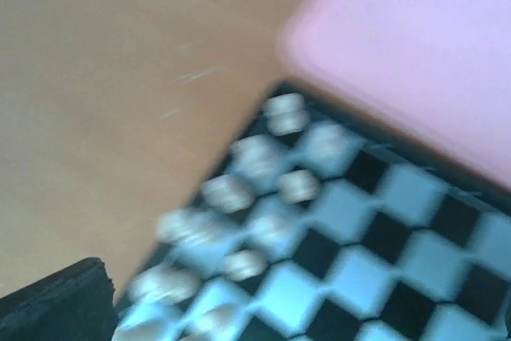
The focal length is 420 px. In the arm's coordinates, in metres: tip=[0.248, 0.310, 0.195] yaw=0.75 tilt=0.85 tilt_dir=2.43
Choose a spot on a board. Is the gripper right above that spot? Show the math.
Board: at (392, 315)
Going straight down, the gripper lands at: (346, 307)
Error right in the picture ~ 0.028 m
Error up in the picture ~ -0.004 m
Picture right, in the arm's axes = (cos(yaw), sin(yaw)) = (cos(0.75), sin(0.75)) = (0.732, 0.682)
Picture up, in the arm's axes = (-sin(yaw), cos(yaw)) = (-0.682, 0.732)
Move = error right * picture right + error up * picture up = 0.028 * (0.732, 0.682) + (-0.004) * (-0.682, 0.732) = (0.023, 0.016) m
New position = tip + move = (0.248, 0.310) + (0.023, 0.016) = (0.271, 0.326) m
Distance to move = sqrt(0.023**2 + 0.016**2) = 0.028 m
Lined up (within 0.02 m)? 0.028 >= 0.02, so no
